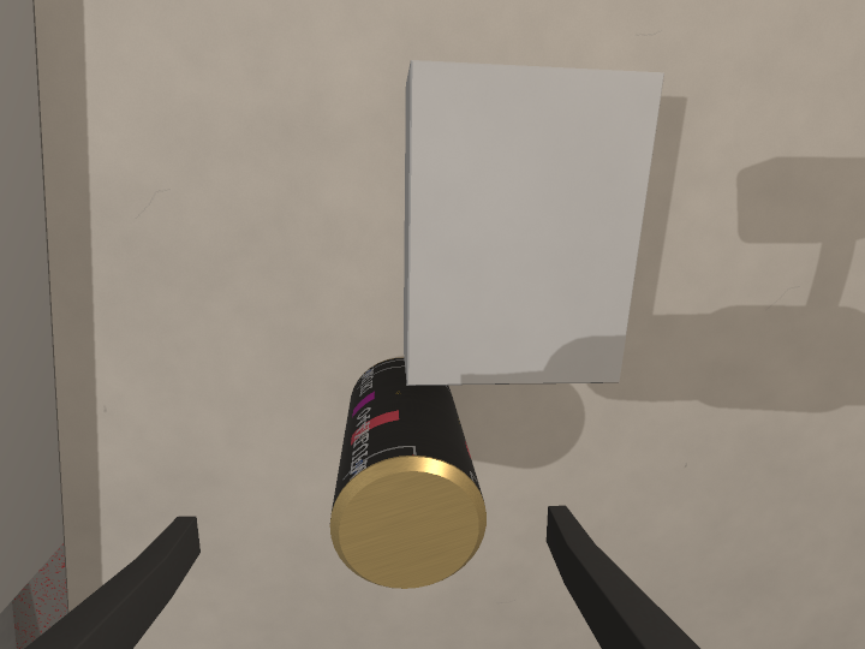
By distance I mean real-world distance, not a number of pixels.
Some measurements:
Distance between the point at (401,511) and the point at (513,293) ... 114 mm
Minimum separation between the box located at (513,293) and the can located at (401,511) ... 4 mm
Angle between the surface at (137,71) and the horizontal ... 0 deg
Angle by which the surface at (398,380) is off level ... 90 deg
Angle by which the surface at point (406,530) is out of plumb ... 90 deg
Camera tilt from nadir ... 17 deg
